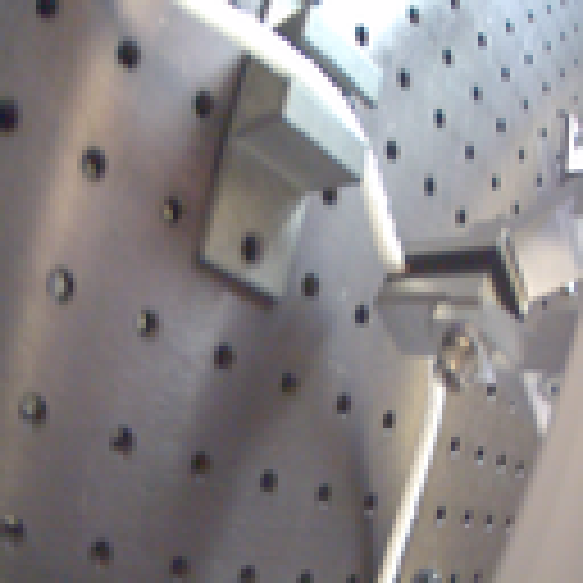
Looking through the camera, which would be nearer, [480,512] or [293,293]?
[293,293]

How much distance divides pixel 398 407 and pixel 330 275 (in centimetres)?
5.3

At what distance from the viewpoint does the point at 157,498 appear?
0.411ft

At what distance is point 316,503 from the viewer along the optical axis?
0.16 meters

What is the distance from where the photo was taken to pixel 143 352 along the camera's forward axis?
12.3 cm

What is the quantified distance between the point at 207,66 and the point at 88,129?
0.04 metres

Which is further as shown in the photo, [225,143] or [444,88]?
[444,88]

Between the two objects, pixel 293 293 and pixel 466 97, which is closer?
pixel 293 293

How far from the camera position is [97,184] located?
0.373 ft

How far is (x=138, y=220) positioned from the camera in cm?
12.1

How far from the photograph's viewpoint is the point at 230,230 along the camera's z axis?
0.13m

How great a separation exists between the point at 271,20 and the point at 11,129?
0.08m

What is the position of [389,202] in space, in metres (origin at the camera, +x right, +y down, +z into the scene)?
(0.035, -0.026, 0.177)

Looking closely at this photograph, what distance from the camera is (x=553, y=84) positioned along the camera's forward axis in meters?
0.28

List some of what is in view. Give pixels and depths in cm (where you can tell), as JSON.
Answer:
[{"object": "cable", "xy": [375, 216]}, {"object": "grey clip", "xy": [284, 170], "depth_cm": 14.1}]

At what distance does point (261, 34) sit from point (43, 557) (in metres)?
0.12

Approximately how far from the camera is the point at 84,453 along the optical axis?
0.11 m

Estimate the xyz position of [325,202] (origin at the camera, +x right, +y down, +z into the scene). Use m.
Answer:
(0.011, -0.025, 0.168)
